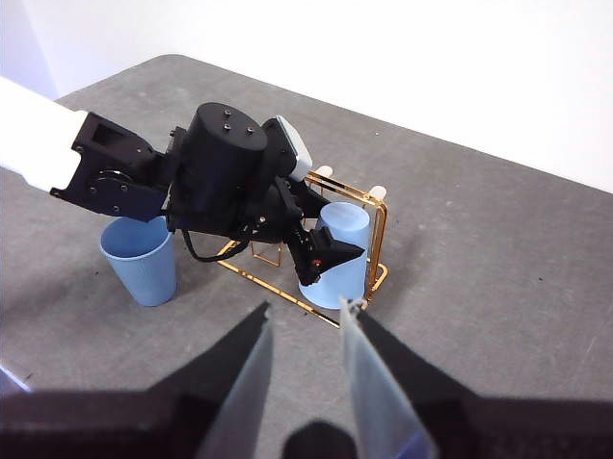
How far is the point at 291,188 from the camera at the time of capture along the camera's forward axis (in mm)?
406

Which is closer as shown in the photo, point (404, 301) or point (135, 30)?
point (404, 301)

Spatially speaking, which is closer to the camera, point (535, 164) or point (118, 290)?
point (118, 290)

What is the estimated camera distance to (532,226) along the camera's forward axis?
0.698m

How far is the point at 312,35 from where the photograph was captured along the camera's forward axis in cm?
89.1

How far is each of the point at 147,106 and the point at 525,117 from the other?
743 millimetres

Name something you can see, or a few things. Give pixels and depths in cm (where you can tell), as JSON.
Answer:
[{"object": "rack", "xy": [376, 240], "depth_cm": 52.1}, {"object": "table", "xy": [220, 340]}]

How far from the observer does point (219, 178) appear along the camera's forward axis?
0.341 metres

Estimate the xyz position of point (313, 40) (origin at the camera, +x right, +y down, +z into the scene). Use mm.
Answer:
(15, -391, 899)

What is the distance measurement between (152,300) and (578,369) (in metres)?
0.534

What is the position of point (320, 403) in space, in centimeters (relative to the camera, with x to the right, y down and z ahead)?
(1.6, 19.6, 48.9)

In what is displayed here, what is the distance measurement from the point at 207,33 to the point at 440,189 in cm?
66.5

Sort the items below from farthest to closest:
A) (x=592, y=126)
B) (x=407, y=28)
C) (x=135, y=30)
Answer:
(x=135, y=30) → (x=407, y=28) → (x=592, y=126)

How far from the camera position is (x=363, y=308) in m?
0.571

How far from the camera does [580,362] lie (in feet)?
1.739

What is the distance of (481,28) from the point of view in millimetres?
721

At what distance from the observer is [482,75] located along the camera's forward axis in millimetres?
767

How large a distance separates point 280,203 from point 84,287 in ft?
1.187
